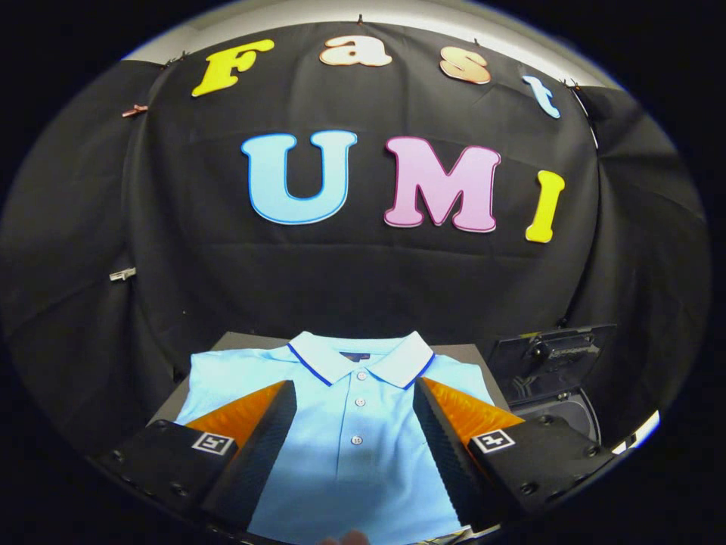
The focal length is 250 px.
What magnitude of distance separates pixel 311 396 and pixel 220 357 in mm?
121

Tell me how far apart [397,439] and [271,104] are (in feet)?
2.788

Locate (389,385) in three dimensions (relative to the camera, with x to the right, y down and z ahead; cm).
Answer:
(2.8, 13.0, 22.5)

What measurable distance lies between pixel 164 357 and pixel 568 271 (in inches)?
67.18

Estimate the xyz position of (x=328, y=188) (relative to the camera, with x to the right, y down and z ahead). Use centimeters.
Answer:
(-9.2, -26.4, 63.5)

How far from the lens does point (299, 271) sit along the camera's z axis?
28.43 inches

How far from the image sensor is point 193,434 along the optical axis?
54 mm

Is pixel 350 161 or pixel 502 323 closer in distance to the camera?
pixel 350 161

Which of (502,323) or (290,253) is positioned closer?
(290,253)

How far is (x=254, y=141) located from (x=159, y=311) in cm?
76.2

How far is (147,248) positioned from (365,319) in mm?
817

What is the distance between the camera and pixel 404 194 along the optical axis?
657 millimetres

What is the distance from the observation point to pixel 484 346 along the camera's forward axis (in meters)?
0.852

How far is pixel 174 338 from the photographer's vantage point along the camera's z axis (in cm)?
74.9

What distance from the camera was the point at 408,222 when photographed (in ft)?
2.254

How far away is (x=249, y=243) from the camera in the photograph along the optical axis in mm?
679

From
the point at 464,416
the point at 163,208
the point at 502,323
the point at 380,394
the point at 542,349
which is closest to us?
the point at 464,416

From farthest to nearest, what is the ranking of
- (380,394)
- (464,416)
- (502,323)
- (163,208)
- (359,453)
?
1. (502,323)
2. (163,208)
3. (380,394)
4. (359,453)
5. (464,416)

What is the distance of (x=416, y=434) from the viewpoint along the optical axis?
6.42 inches

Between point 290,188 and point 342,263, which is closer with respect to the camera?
point 290,188

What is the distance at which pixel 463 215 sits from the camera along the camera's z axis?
681 mm

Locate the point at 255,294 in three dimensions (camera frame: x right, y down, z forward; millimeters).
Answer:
(-343, 77, 741)

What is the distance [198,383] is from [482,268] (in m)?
0.798
